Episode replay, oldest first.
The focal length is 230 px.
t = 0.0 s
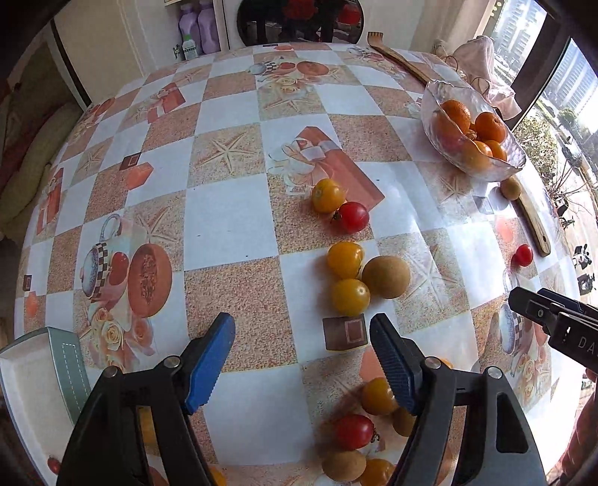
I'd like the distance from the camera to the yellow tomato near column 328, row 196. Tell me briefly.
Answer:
Somewhere near 0.137 m.
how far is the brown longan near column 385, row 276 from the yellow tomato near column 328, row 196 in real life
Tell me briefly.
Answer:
I'd say 0.059 m.
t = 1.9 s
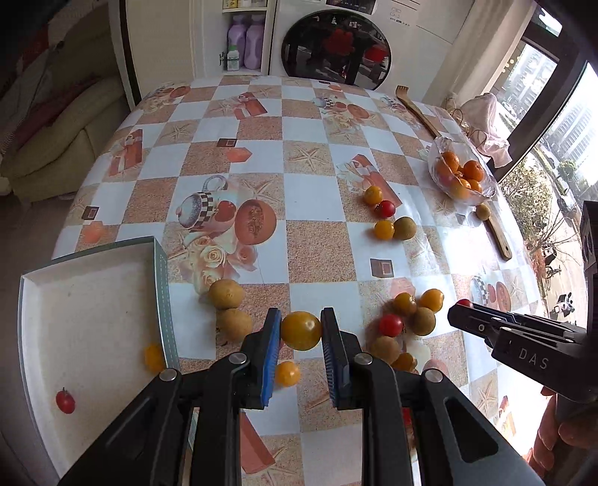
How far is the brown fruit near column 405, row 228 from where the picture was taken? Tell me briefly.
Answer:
It's about 0.224 m away.
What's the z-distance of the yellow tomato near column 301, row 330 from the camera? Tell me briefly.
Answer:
Roughly 0.110 m from the viewpoint.
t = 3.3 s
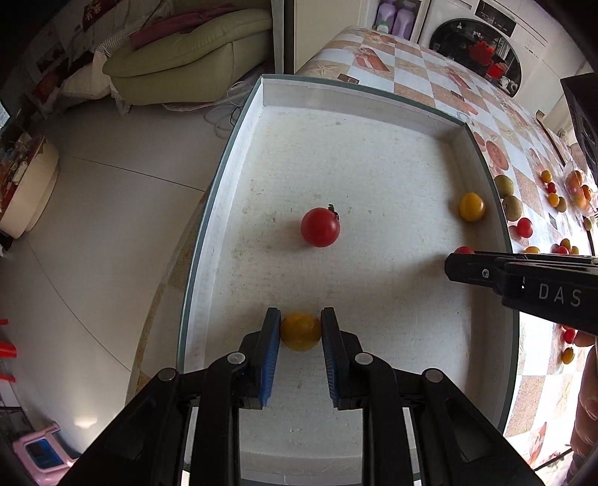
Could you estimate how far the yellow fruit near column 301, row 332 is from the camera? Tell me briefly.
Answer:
Roughly 0.109 m.
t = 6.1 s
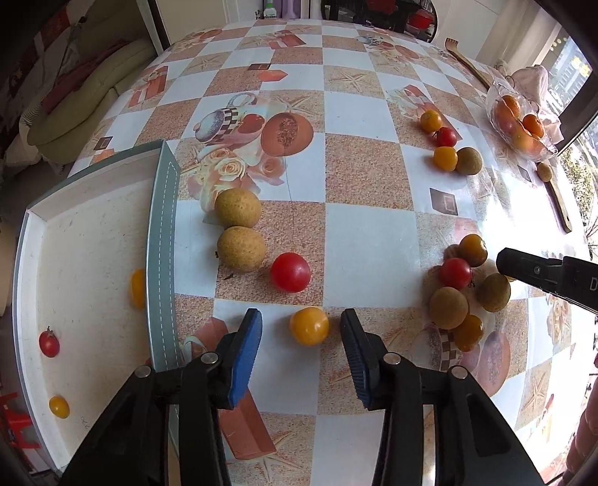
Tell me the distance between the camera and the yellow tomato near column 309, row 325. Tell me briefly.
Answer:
0.111 m or so.
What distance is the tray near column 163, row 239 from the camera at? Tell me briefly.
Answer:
0.120 m.
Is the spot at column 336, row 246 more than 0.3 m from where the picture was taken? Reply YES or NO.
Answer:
NO
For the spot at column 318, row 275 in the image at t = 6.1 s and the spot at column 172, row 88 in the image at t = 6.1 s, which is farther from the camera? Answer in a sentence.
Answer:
The more distant is the spot at column 172, row 88 in the image at t = 6.1 s.
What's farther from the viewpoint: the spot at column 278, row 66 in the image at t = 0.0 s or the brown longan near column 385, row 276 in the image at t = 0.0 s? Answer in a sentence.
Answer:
The spot at column 278, row 66 in the image at t = 0.0 s is further.
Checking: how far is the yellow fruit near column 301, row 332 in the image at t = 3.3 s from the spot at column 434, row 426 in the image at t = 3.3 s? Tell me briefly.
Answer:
It comes to 0.077 m.
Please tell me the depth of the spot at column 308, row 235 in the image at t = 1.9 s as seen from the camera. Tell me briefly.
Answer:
Its depth is about 0.225 m.
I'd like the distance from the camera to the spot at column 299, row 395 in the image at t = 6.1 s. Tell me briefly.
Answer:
0.114 m, roughly.
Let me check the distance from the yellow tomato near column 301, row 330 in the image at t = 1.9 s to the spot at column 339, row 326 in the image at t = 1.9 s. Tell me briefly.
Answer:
0.091 m
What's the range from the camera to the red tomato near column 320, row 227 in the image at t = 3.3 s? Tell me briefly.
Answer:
The depth is 0.127 m.
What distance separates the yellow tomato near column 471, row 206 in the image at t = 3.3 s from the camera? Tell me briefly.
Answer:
Its depth is about 0.147 m.
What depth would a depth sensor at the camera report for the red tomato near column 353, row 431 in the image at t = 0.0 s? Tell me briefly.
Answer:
It's roughly 0.092 m from the lens.
